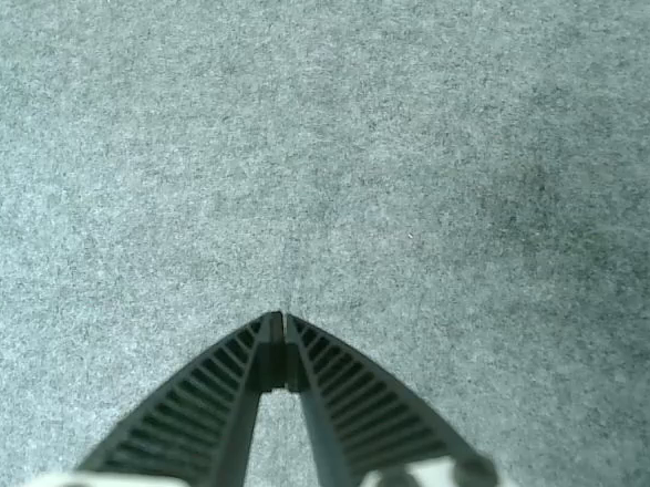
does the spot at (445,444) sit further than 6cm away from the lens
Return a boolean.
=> True
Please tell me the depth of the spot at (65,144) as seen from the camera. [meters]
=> 0.376m, roughly.
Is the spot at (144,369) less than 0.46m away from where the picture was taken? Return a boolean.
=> True
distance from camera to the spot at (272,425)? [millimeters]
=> The depth is 309mm.
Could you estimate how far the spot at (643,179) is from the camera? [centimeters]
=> About 28.9cm from the camera.
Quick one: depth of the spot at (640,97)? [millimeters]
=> Approximately 297mm.
